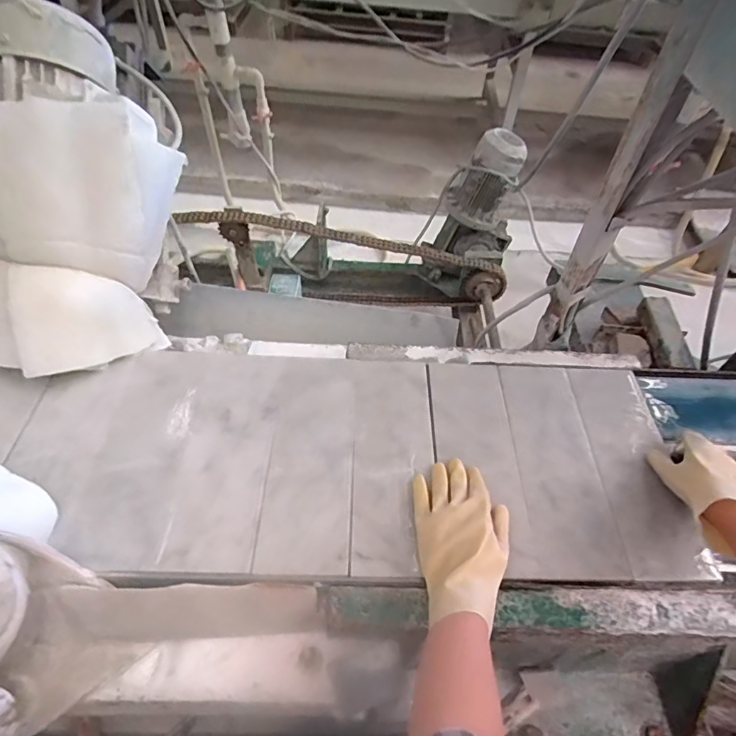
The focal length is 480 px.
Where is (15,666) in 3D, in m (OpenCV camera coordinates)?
(-0.352, 0.300, 0.482)

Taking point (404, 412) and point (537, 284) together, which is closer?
point (404, 412)

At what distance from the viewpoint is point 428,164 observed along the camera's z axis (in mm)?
2428

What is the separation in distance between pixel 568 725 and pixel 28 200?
1.026 metres

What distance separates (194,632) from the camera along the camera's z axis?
0.504 meters

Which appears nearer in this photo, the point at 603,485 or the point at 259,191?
the point at 603,485

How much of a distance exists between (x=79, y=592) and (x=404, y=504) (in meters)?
0.342

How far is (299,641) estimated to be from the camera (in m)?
0.517

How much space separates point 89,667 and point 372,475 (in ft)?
1.157

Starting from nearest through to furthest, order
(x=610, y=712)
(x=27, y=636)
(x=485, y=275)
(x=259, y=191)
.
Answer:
(x=27, y=636) → (x=610, y=712) → (x=485, y=275) → (x=259, y=191)

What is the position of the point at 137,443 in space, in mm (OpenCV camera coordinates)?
(-279, 94, 596)

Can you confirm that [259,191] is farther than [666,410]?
Yes

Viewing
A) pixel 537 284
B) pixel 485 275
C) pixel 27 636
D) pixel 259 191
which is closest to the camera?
pixel 27 636

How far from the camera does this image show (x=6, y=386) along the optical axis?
2.093 ft

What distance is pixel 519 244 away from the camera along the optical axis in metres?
2.254

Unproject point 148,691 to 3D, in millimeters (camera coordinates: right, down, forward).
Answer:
(-223, 332, 485)

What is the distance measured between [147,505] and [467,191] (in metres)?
1.301

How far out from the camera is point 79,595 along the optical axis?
48.2 cm

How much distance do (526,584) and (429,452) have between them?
0.605ft

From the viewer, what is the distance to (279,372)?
2.217ft

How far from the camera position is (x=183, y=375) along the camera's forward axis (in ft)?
2.176

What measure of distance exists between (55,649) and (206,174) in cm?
224.0

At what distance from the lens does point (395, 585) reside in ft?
1.594
